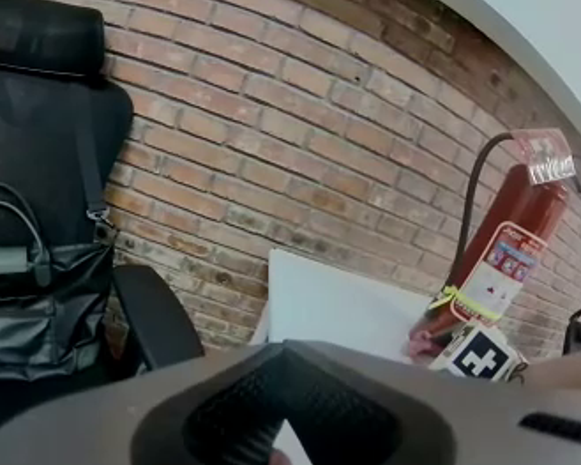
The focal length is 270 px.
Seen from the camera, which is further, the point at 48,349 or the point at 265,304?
the point at 265,304

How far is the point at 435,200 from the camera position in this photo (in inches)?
26.06

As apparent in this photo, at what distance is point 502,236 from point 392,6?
21.13 inches

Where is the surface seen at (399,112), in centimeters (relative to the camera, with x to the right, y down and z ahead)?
(25.9, -27.9, 56.5)

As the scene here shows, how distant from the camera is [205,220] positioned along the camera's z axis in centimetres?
63.2

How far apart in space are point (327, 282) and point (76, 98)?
69.3 cm

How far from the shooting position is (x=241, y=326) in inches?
30.49

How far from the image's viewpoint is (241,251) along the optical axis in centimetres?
67.4

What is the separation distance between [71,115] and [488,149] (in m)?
0.80

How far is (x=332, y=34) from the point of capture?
48.6 centimetres

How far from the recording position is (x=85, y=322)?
1.544 feet

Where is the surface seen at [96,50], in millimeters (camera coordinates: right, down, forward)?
(-389, -360, 388)

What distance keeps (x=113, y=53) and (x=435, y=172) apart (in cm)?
83.0

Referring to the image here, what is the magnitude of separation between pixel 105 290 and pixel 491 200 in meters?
1.03

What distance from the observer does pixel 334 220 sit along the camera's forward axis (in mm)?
659

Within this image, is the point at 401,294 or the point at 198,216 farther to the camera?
the point at 401,294

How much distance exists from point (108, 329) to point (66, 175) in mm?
567

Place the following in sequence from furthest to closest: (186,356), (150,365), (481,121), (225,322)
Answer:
1. (225,322)
2. (481,121)
3. (186,356)
4. (150,365)

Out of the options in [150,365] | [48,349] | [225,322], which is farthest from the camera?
[225,322]

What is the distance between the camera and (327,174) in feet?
2.00

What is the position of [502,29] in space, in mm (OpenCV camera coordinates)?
(466, -428, 395)

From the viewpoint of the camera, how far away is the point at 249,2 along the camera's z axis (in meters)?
0.44

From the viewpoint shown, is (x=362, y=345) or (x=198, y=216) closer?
(x=362, y=345)
